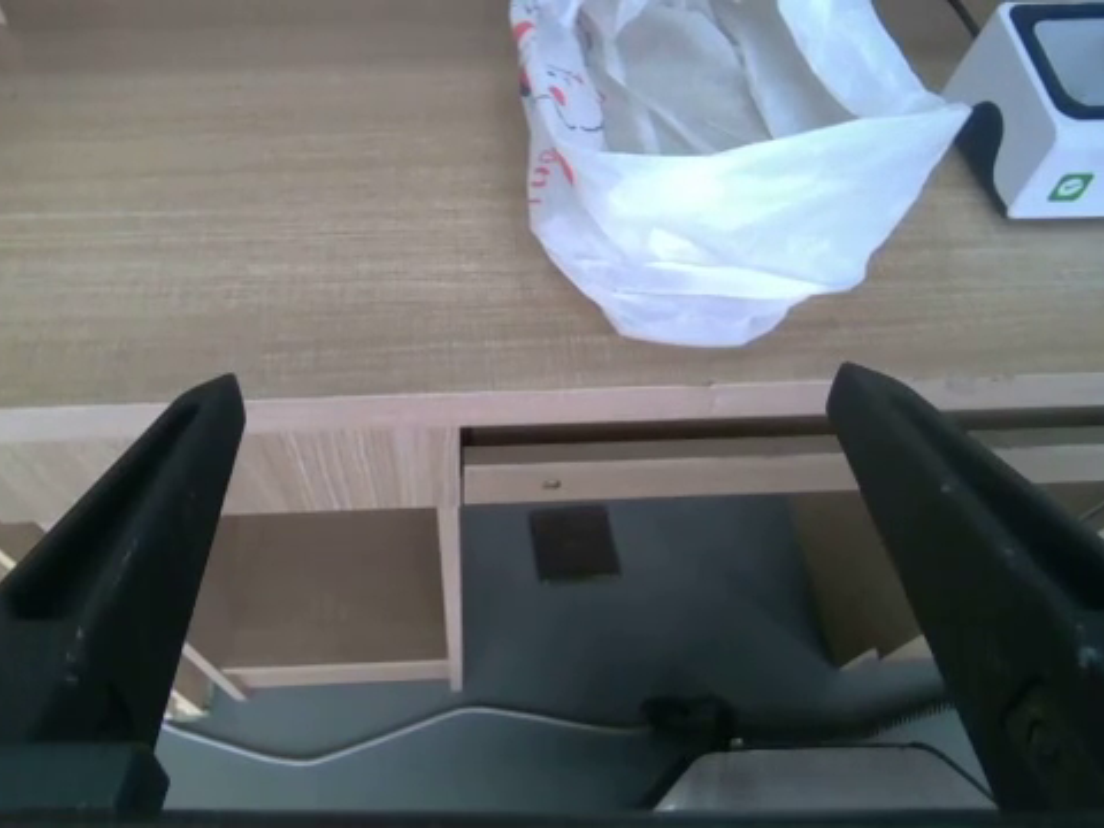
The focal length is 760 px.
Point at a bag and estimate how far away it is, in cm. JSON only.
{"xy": [741, 187], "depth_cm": 30.6}
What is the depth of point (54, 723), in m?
0.072
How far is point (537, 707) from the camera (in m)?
0.944
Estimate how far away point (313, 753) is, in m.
0.913
